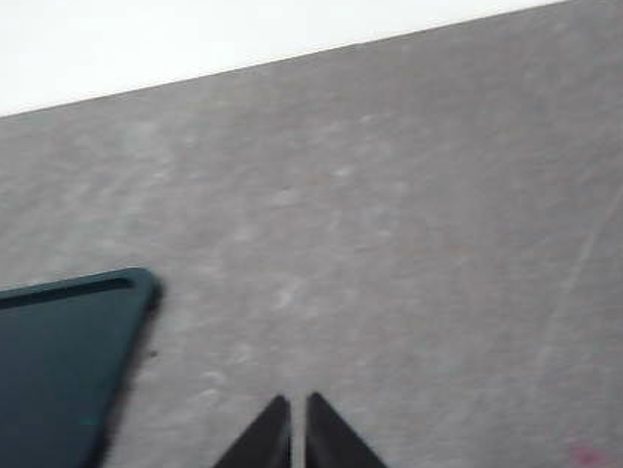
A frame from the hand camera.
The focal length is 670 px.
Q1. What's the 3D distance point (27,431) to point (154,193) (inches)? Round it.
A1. around 9 inches

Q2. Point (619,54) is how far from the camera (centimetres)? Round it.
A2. around 52 centimetres

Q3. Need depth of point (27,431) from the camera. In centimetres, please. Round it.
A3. around 31 centimetres

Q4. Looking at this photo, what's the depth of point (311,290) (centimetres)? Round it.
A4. around 36 centimetres

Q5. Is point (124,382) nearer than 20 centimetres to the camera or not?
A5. no

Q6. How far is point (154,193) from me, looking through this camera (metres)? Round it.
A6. around 0.50 metres

